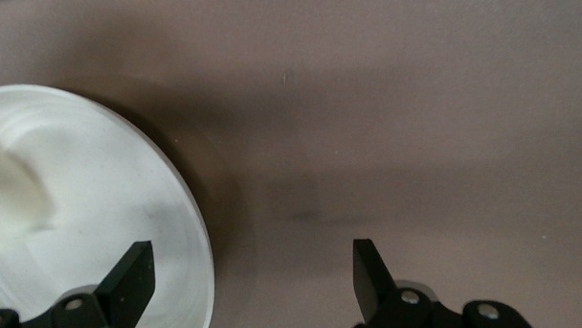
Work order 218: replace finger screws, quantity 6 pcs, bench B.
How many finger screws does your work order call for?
6 pcs

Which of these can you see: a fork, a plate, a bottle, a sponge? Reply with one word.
Plate

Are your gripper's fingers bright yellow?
No, they're black.

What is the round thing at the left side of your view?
A white plate.

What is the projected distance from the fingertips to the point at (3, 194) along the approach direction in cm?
7.5

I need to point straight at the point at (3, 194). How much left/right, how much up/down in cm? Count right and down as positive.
(-16.5, 0.0)

